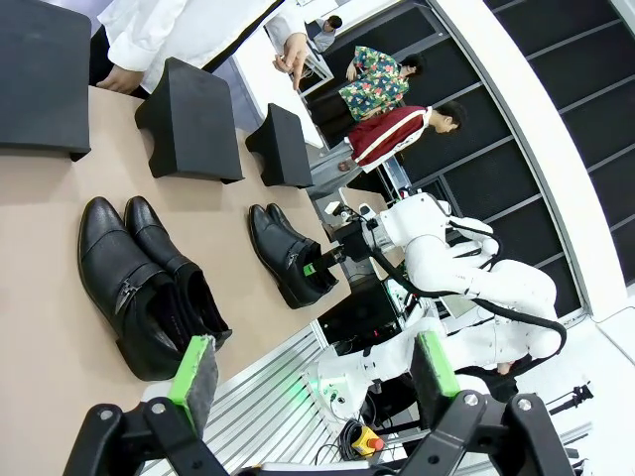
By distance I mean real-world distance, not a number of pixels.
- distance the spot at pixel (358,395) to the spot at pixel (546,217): 4.4m.
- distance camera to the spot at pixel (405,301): 2.2m.
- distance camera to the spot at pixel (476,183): 4.5m.
